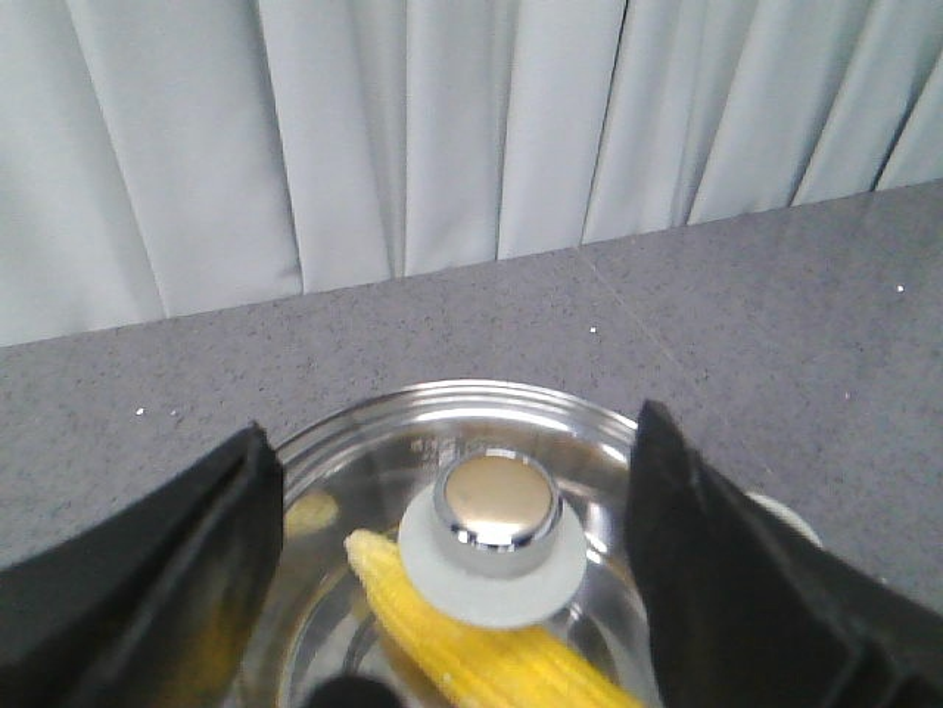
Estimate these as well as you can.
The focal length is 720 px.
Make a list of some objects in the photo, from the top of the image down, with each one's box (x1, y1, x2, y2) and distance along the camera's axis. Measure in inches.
white curtain: [0, 0, 943, 344]; 20.7 in
metal bowl: [233, 381, 660, 708]; 14.0 in

